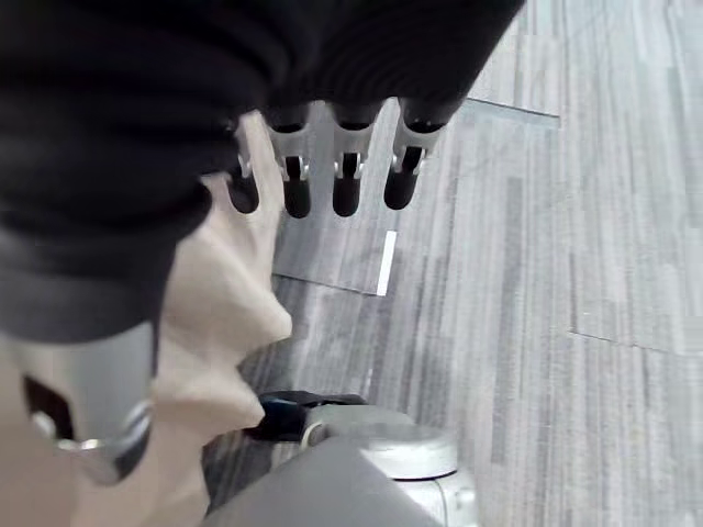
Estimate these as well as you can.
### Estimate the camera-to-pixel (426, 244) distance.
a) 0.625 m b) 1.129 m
a

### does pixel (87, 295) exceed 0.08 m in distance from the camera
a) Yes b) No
b

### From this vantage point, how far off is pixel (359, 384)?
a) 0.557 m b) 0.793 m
a

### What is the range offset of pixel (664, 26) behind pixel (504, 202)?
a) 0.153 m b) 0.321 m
a

